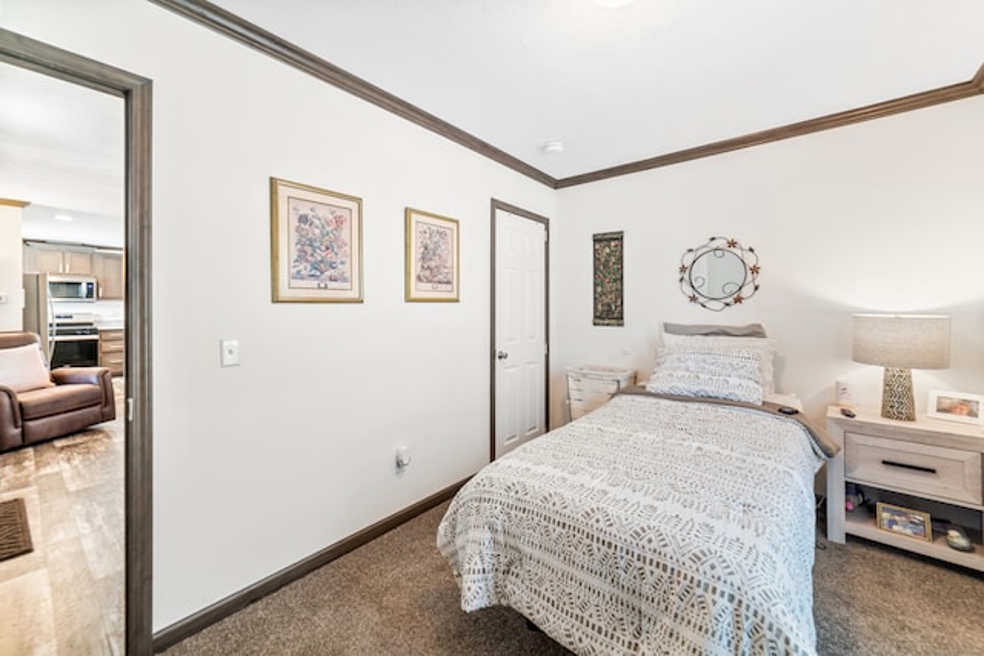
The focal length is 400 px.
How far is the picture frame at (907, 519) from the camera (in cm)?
210.2
